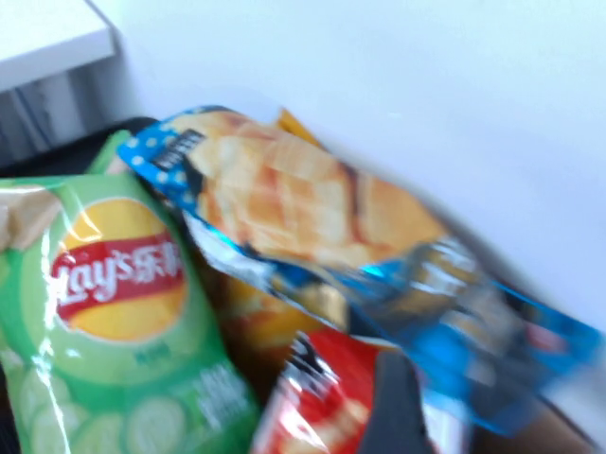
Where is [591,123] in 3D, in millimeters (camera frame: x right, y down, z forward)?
(136, -55, 272)

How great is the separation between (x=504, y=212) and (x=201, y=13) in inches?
11.10

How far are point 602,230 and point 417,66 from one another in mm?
130

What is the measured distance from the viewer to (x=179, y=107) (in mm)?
570

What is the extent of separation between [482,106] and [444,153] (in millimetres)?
45

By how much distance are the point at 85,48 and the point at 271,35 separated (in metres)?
0.33

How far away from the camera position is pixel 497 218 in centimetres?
34.8

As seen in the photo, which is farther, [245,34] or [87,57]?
[87,57]

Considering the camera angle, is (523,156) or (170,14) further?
(170,14)

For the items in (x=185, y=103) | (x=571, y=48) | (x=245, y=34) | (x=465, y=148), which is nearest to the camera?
(x=571, y=48)

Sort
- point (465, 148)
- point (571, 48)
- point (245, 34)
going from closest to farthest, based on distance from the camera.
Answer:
point (571, 48) → point (465, 148) → point (245, 34)

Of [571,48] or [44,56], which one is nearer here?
[571,48]

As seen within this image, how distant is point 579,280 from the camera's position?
326mm

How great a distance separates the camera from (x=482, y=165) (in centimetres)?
33.1

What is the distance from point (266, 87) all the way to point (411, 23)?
0.16m

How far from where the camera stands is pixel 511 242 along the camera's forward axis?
0.35 m

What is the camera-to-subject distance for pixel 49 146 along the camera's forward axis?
61.6 cm

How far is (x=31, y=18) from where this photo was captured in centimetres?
63.7

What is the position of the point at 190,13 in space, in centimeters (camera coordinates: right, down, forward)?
(-8.9, -18.3, 46.8)

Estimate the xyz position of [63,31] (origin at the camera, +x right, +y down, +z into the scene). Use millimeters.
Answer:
(-259, -227, 632)

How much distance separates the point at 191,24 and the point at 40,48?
0.773 ft

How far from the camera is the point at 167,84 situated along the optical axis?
0.56 m

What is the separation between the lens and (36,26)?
63.1 centimetres
